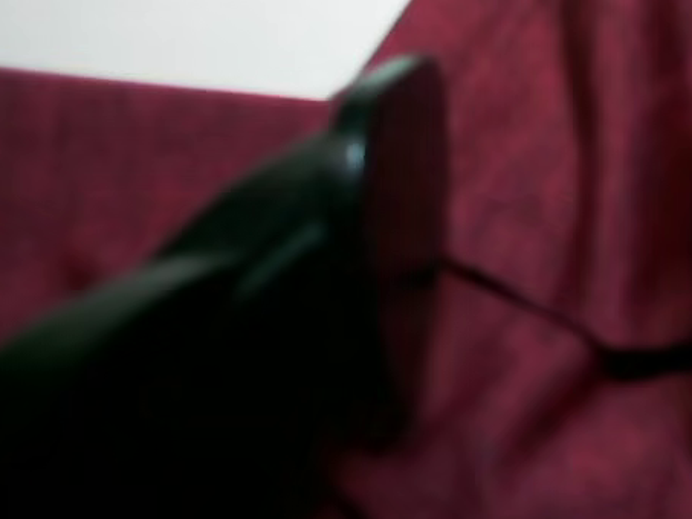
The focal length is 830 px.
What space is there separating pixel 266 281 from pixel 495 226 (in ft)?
0.159

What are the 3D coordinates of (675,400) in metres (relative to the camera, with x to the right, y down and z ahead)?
(0.047, 0.021, 0.116)

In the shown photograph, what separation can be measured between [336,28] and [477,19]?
0.086ft

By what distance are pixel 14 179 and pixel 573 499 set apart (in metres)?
0.106

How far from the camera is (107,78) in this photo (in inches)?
6.29

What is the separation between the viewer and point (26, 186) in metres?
0.158

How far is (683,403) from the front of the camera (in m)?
0.115

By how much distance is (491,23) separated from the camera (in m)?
0.137

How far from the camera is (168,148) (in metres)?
0.154

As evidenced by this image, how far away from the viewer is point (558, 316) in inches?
4.70

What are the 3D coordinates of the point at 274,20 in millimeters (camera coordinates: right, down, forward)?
(-12, -43, 154)

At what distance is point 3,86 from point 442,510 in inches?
4.11

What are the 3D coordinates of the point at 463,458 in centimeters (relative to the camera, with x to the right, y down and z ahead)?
(1.7, 2.9, 12.4)

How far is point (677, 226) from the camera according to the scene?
0.375 feet

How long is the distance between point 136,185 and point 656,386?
92 mm

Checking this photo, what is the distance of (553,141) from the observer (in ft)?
0.406

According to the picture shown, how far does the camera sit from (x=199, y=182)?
15.2 centimetres
